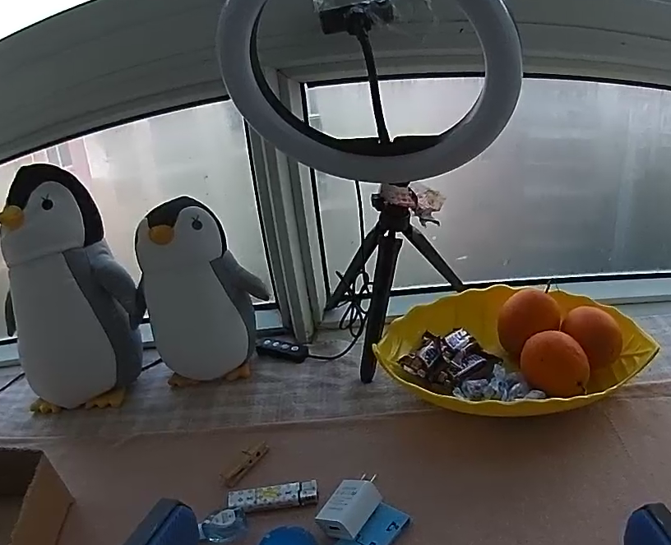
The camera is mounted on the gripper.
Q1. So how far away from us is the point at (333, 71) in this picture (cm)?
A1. Estimated at 52.3 cm.

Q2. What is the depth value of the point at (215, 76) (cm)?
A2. It's 51.7 cm away.

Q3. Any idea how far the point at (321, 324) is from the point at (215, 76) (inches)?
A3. About 13.3 in.

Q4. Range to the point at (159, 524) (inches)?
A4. Around 3.6 in.

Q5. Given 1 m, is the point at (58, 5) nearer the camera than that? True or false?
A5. true

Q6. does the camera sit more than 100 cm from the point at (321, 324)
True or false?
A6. false

